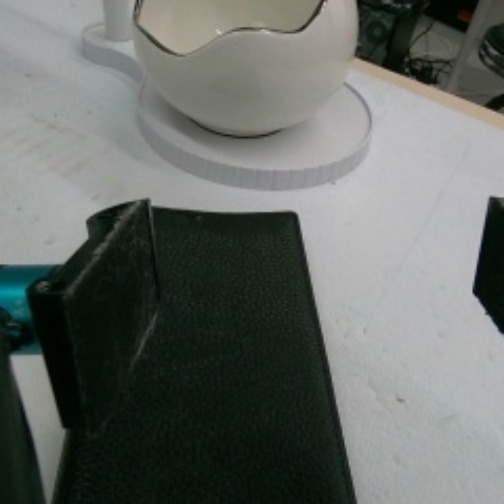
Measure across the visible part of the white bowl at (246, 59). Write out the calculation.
Actual size ≈ 11.5 cm
Edges: (143, 68), (347, 68)
Size in the image = 347 - 143 = 204 px
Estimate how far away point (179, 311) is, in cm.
19.2
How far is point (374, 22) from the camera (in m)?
1.62
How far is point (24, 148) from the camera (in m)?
0.28
